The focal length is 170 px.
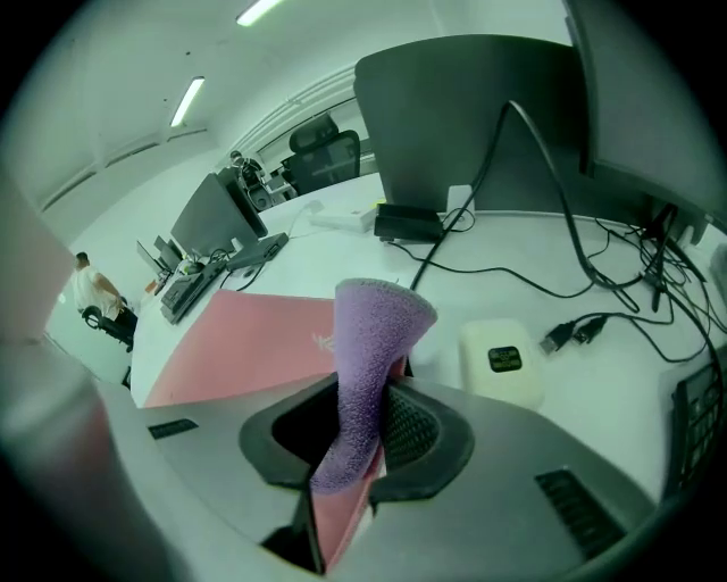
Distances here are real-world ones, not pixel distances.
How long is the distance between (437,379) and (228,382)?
8.71 inches

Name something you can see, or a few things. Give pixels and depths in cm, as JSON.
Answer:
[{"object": "small white box", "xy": [500, 358], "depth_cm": 7.9}, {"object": "cloth", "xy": [369, 342], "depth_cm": 8.5}]

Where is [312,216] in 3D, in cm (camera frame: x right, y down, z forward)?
(-12.6, -18.3, 41.4)

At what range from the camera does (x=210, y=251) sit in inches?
23.73

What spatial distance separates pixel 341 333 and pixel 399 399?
0.046 meters

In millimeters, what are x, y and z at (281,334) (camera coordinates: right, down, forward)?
(-94, 55, 186)

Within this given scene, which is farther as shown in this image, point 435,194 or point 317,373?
point 435,194

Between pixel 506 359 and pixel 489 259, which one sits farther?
pixel 489 259

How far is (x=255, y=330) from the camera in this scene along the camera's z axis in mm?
207

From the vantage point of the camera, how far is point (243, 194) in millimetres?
386

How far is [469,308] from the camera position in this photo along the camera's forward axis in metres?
0.140

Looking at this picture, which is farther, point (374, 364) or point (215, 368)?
point (215, 368)

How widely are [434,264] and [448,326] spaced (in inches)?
3.23

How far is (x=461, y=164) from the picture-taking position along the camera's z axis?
177 mm

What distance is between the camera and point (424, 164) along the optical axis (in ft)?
0.641

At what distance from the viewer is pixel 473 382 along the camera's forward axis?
0.081m

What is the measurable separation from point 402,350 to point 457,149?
9.54 inches

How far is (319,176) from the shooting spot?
920 mm
